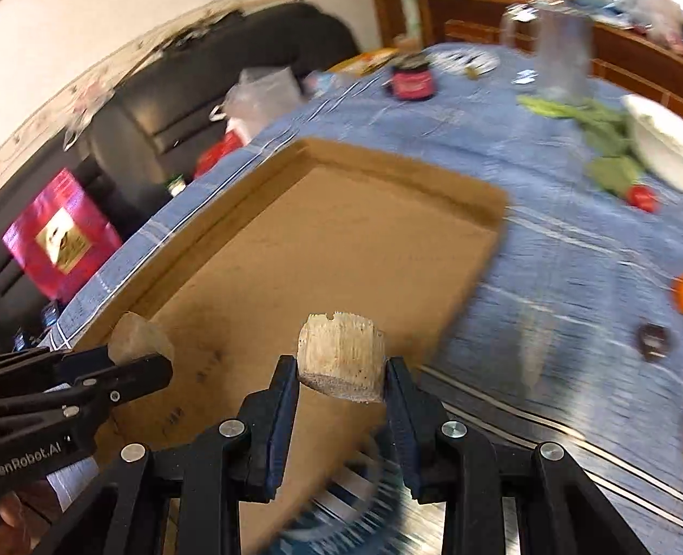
Give the depth of pixel (360, 527) relative to the camera.
(1) 0.13 metres (2) 0.03 metres (3) 0.06 metres (4) 0.01 metres
Answer: 1
In this picture, how far from the camera is pixel (471, 280)?
(1) 0.20 metres (2) 0.39 metres
Answer: 1
Am I right that pixel (350, 32) is closer to the camera than pixel (102, 216), or not?
(1) No (2) Yes
Answer: 1
Pixel (597, 222) is how far from the camera?
(1) 0.82 metres (2) 1.62 metres (3) 0.21 metres (4) 0.42 metres
Answer: 3
